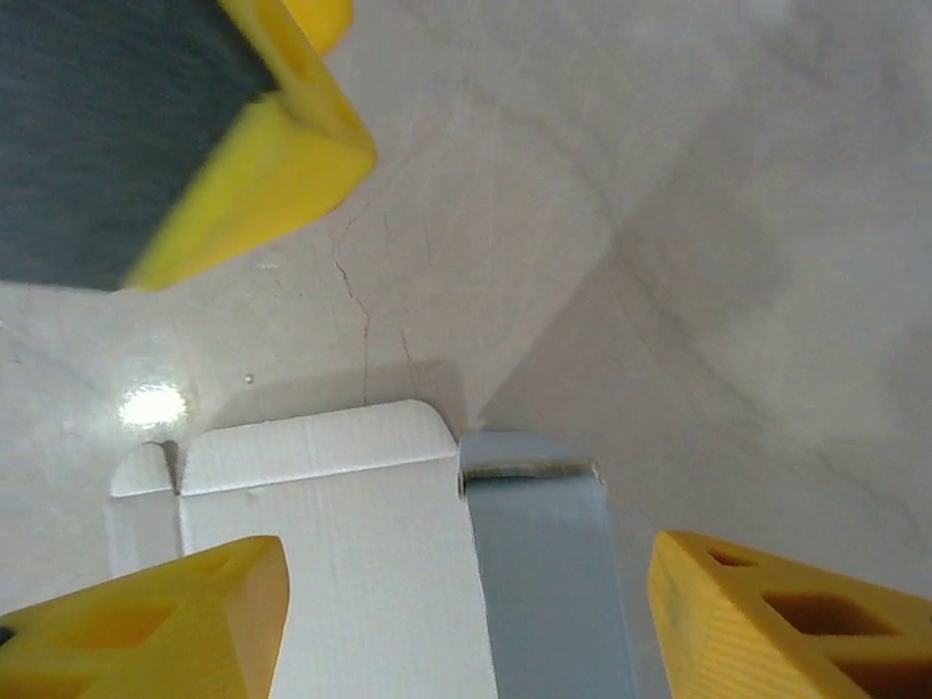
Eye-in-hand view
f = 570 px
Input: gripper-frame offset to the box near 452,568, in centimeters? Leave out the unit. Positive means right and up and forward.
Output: [-0.5, -12.2, 11.3]
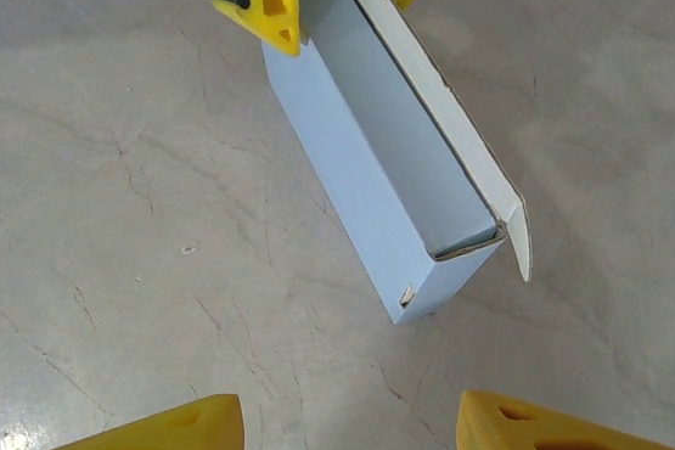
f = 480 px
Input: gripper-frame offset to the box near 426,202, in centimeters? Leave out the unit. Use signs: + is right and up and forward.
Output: [2.9, 0.5, 10.2]
